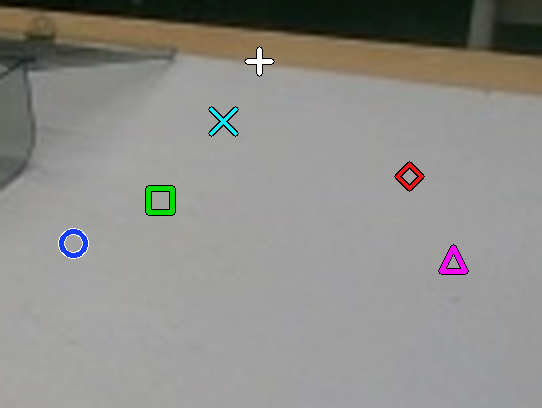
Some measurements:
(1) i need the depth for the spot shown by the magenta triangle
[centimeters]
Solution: Approximately 30.4 cm
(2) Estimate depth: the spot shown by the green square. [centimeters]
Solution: Approximately 33.6 cm
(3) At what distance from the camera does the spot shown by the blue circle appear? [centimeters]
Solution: Approximately 30.9 cm
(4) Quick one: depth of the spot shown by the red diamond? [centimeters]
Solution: Approximately 35.3 cm
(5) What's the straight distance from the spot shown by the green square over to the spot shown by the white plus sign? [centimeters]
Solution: Approximately 18.8 cm
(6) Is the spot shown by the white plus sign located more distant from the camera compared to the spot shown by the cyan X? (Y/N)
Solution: Y
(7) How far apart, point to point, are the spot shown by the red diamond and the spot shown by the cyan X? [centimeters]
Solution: Approximately 9.2 cm
